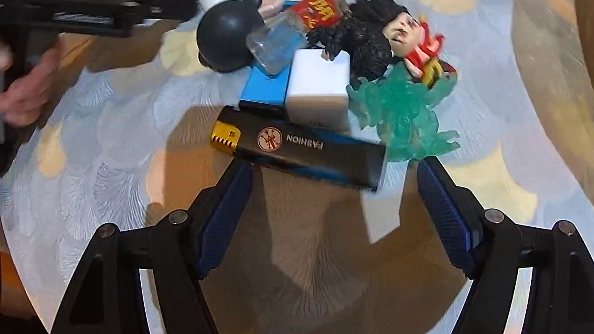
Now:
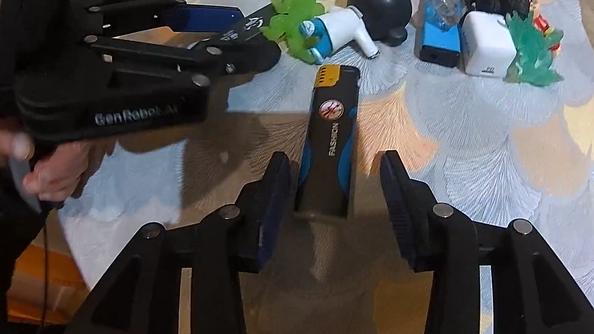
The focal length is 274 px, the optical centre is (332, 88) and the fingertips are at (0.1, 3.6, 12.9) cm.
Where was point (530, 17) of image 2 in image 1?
[394, 52]
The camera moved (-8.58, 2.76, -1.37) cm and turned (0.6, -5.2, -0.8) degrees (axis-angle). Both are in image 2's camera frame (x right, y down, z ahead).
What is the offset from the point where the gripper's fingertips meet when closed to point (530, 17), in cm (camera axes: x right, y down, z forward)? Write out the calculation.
Match in image 1: (394, 52)
Lens distortion: too large to triangulate
Depth by eye ≈ 13.5 cm
Right of the camera ≈ 12.5 cm
Down from the camera ≈ -4.5 cm
From the fingertips = (right, down, depth) − fingertips = (12.5, -4.5, 13.5) − (0.1, 3.6, 12.9) = (12.4, -8.1, 0.6) cm
Between the fingers? no
